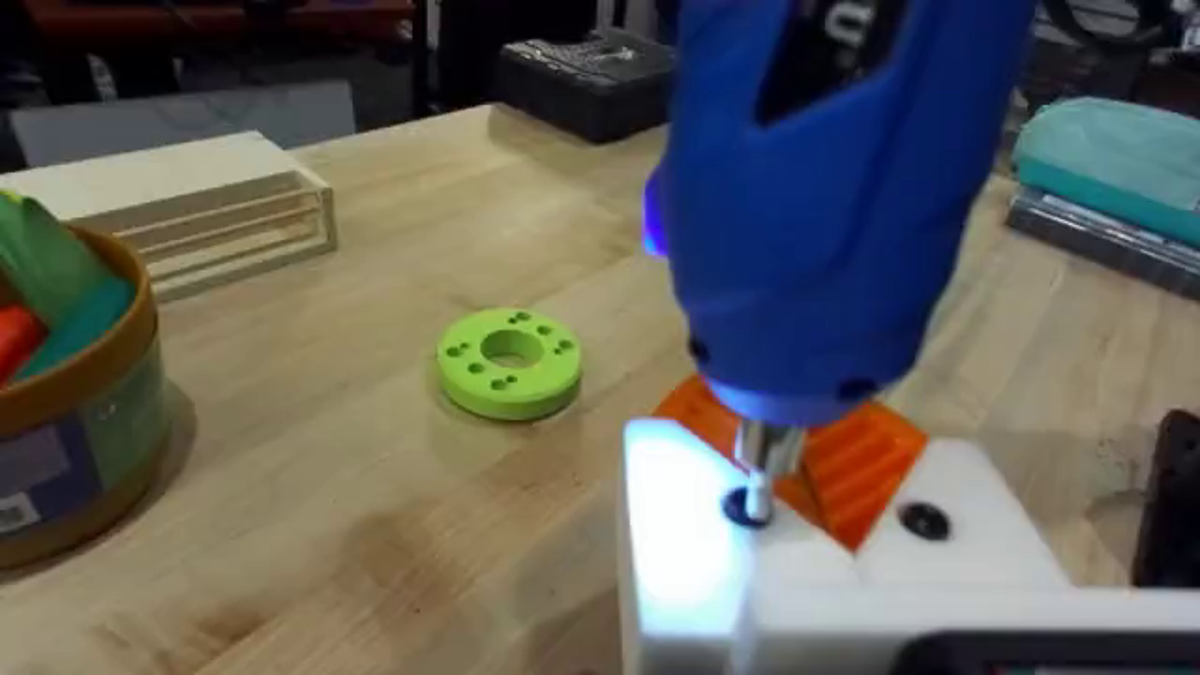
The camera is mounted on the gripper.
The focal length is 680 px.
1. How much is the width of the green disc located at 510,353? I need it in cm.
8.3 cm
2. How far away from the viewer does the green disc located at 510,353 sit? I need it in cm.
43.6 cm
